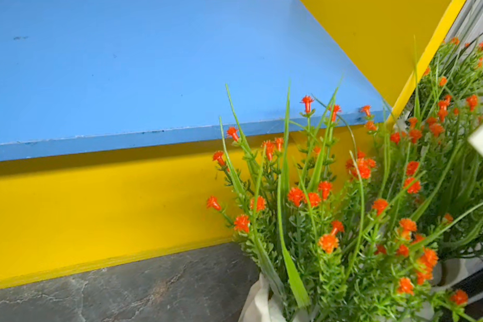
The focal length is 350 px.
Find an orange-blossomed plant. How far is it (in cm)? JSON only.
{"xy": [332, 240], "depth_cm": 16.4}
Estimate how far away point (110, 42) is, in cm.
27.9
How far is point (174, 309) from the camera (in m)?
0.30
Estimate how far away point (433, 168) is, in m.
0.23
